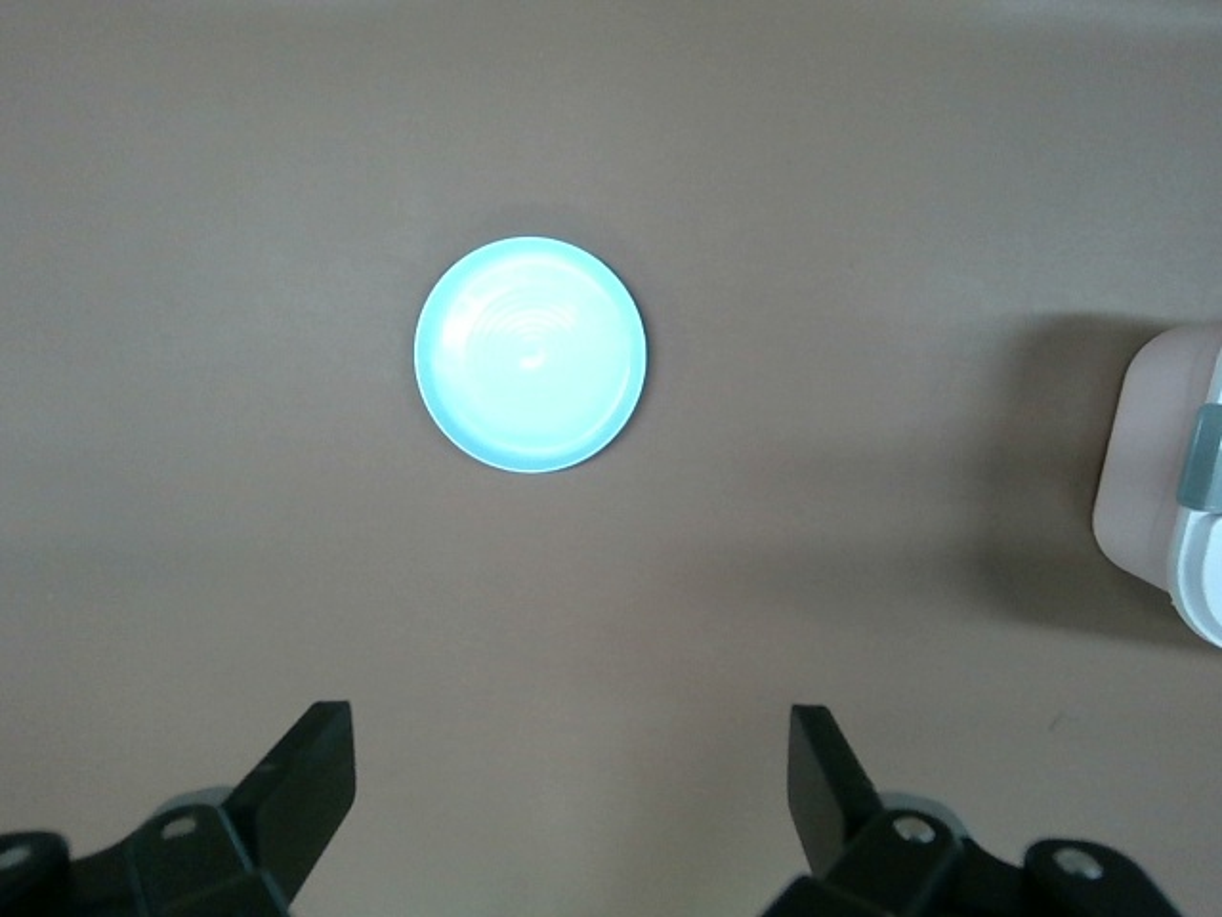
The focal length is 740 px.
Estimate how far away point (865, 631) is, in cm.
62.1
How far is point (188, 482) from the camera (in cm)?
63.2
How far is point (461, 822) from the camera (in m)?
0.660
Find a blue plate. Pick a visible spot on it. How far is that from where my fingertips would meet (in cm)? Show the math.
Where the fingertips would meet: pixel (570, 746), depth: about 16.4 cm
Blue plate: pixel (527, 333), depth: about 59.5 cm
Forward = object depth - fingertip depth = 59.5 - 16.4 = 43.1 cm
Right of the fingertips: about -6.1 cm
Down from the fingertips: about -16.9 cm
Distance = sqrt(forward^2 + right^2 + down^2) = sqrt(43.1^2 + (-6.1)^2 + (-16.9)^2) = 46.7 cm
